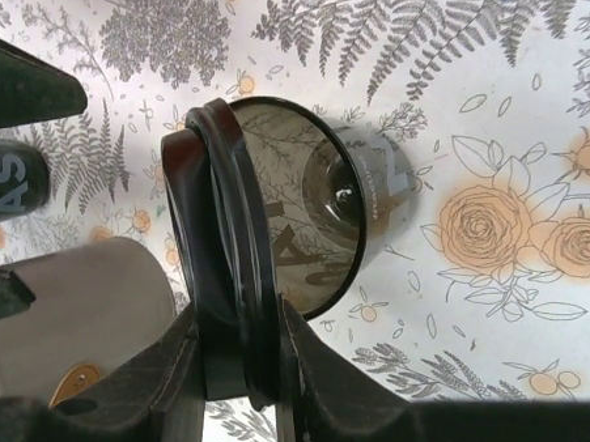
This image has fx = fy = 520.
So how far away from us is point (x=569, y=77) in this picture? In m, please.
around 0.222 metres
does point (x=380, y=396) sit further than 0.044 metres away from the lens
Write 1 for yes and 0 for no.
1
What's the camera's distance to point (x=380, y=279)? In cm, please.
around 28.2 centimetres
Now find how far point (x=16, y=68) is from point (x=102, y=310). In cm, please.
around 18.6 centimetres
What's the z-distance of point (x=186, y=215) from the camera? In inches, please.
around 4.6 inches
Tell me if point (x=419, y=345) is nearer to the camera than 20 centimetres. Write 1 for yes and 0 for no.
0
